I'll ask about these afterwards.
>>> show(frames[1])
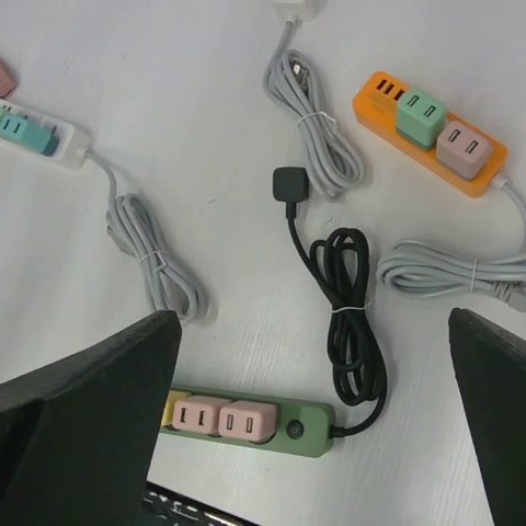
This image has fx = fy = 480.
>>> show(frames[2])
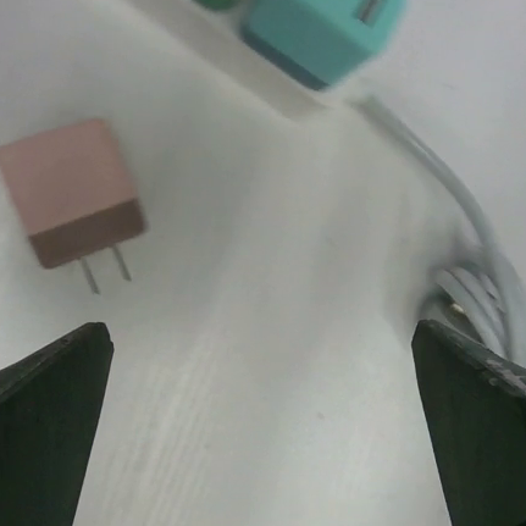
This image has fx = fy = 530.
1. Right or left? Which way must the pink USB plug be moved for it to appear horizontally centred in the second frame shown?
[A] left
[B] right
[B]
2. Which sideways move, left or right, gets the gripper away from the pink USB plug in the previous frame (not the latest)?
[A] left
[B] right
[A]
